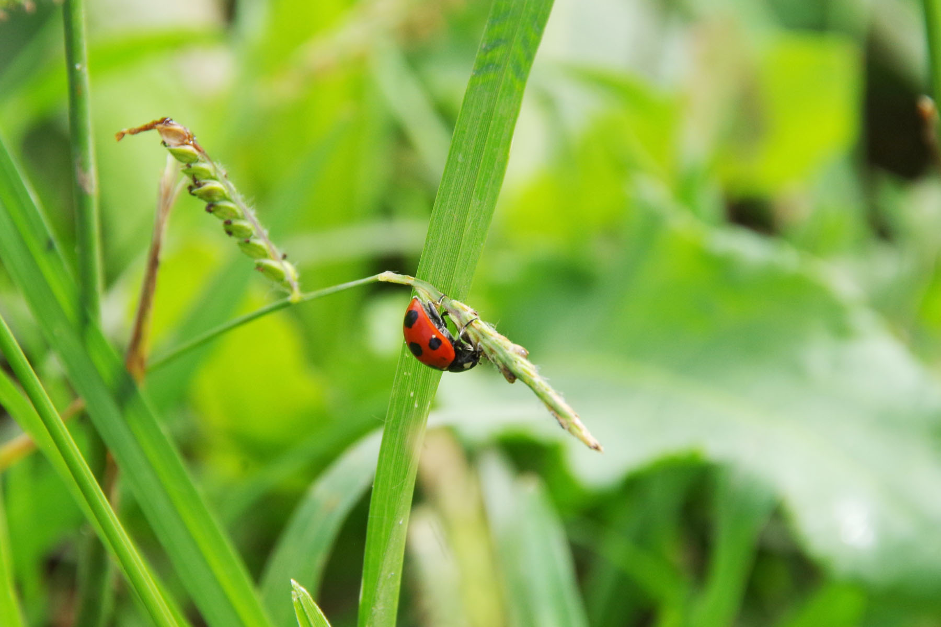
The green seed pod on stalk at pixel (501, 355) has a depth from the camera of 7.4 centimetres.
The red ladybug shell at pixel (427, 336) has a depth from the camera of 8.3 centimetres.
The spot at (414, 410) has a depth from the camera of 8.0 centimetres.
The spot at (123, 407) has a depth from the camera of 8.5 centimetres.
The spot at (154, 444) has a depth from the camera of 8.6 centimetres.
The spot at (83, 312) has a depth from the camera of 8.5 centimetres.
